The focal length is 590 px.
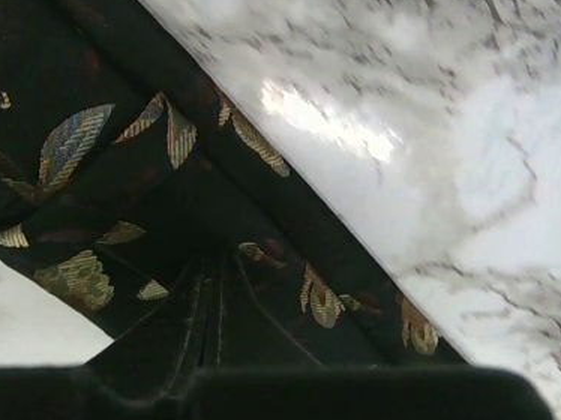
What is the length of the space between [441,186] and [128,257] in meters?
0.081

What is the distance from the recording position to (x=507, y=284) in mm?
179

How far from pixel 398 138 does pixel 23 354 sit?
4.67 inches

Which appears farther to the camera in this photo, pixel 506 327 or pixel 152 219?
pixel 506 327

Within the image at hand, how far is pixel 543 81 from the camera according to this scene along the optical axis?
141 mm

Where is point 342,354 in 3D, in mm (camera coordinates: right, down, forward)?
(17, 40, 168)

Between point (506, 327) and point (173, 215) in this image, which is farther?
point (506, 327)

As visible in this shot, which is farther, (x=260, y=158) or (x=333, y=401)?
(x=260, y=158)

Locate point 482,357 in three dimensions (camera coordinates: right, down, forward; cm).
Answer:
(6.5, 4.8, 19.7)

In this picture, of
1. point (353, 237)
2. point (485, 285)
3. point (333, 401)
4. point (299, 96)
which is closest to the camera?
point (333, 401)

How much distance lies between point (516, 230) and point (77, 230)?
4.60 inches

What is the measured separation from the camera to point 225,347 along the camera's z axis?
0.087 m

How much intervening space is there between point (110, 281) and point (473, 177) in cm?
9.6

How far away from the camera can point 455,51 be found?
0.435 feet

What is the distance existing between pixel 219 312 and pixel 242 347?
0.054ft

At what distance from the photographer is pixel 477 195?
157 millimetres

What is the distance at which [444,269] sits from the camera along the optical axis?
0.171m

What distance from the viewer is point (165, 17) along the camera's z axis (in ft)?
0.383

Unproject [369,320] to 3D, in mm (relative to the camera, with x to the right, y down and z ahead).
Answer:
(25, 31, 167)

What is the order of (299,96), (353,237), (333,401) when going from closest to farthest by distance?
(333,401) < (299,96) < (353,237)

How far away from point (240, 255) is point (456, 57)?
0.068 metres

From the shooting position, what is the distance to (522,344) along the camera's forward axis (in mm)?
197

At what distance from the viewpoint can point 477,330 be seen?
18.9 centimetres
